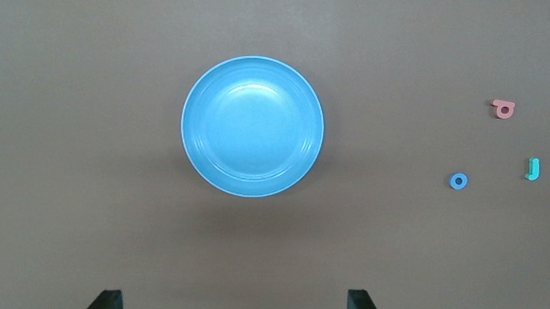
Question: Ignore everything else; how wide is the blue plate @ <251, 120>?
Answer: roughly 19.7 cm

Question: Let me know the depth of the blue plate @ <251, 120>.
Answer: roughly 54.2 cm

